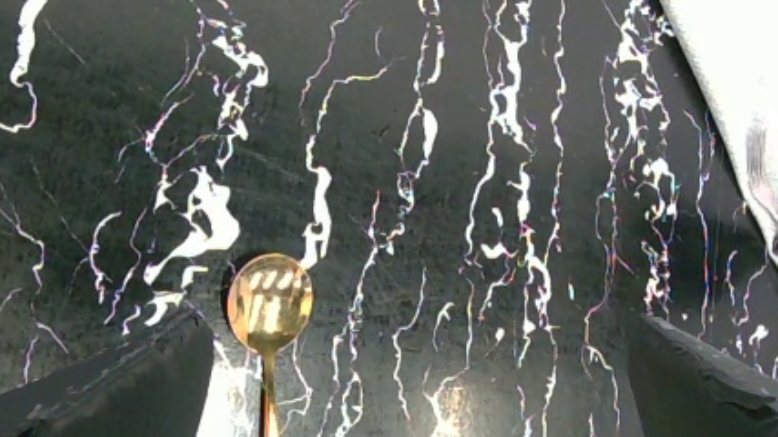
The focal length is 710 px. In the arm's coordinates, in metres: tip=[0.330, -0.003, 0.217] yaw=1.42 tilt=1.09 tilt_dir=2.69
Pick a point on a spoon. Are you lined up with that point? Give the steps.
Spoon: at (270, 297)
Where the gripper would land if lowered vertically: (202, 331)
Gap right in the picture ≈ 0.025 m
Gap up in the picture ≈ 0.016 m
Picture right, in the arm's axes = (cos(yaw), sin(yaw)) = (cos(1.42), sin(1.42)) = (0.150, 0.989)
Picture up, in the arm's axes = (-sin(yaw), cos(yaw)) = (-0.989, 0.150)
Move = gap right × picture right + gap up × picture up = 0.025 × (0.150, 0.989) + 0.016 × (-0.989, 0.150) = (-0.012, 0.027) m
Target = tip + move = (0.330, -0.003) + (-0.012, 0.027) = (0.318, 0.024) m
Distance to move = √((-0.012)² + 0.027²) = 0.030 m
Lined up (within 0.02 m)? 0.030 ≥ 0.02, so no
